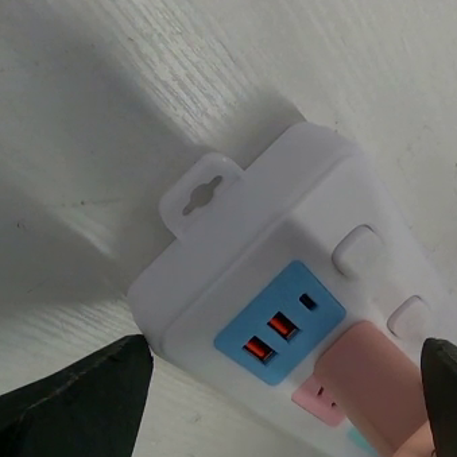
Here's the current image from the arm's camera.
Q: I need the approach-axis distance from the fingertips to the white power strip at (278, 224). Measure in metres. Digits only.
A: 0.020
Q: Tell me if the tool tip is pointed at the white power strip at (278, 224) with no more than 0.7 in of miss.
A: No.
